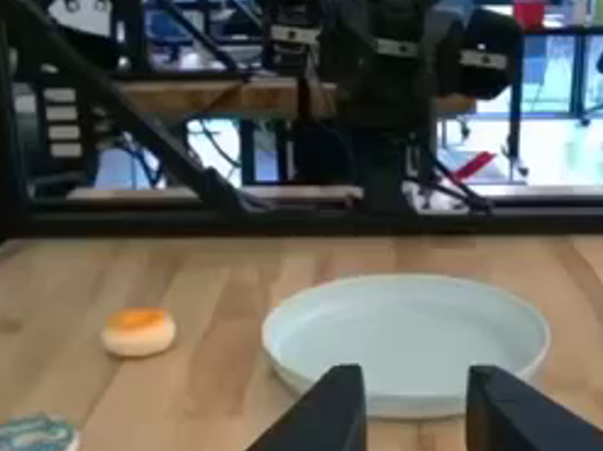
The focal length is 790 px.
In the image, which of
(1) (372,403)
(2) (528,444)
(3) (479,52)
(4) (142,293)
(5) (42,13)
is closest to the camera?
(2) (528,444)

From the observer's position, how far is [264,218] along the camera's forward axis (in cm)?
77.1

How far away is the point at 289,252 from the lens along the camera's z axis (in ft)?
2.395

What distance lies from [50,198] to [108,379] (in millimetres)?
358

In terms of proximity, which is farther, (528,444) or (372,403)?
(372,403)

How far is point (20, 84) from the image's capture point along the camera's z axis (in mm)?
792

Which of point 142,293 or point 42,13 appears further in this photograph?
point 42,13

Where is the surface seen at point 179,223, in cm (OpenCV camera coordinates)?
(-11.6, -0.1, 77.8)

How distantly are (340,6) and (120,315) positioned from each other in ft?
0.888

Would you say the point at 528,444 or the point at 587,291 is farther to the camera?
the point at 587,291

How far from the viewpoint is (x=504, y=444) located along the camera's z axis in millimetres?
90

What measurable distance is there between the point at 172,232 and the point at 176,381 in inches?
11.69

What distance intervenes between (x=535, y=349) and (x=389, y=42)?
24.0 centimetres

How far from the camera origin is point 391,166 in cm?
74.7

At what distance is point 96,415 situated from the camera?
1.524 ft

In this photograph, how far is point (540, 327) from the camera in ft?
1.689

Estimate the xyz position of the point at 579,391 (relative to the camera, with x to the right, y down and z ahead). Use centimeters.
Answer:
(16.8, 10.0, 46.5)

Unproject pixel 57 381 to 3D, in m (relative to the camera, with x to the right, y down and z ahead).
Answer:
(-0.153, 0.099, 0.507)

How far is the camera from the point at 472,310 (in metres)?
0.564

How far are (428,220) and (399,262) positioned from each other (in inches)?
3.29

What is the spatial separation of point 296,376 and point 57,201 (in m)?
0.431

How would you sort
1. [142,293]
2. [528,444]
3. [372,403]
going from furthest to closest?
1. [142,293]
2. [372,403]
3. [528,444]

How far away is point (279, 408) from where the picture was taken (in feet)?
1.521
